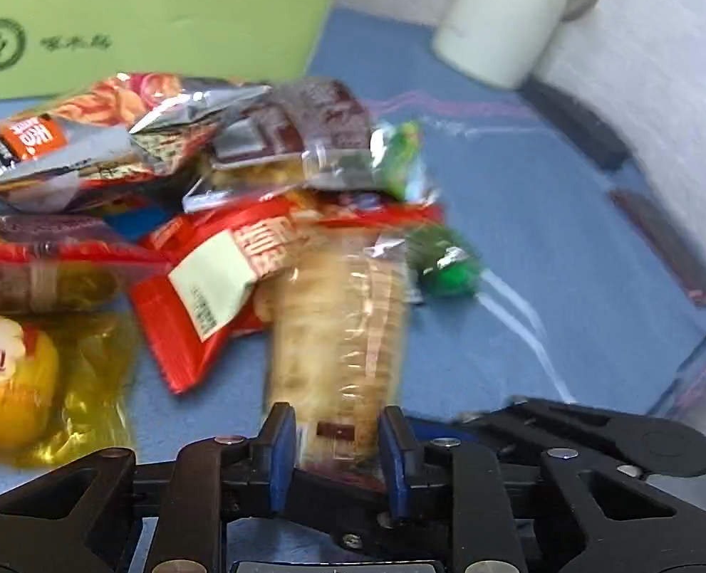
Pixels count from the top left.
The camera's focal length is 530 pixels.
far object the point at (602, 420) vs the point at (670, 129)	the point at (670, 129)
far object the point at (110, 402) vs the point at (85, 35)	the point at (85, 35)
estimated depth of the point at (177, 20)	31.6 centimeters
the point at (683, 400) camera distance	34.1 centimeters
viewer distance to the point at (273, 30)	35.9 centimeters
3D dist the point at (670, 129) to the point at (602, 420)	52.2 centimeters
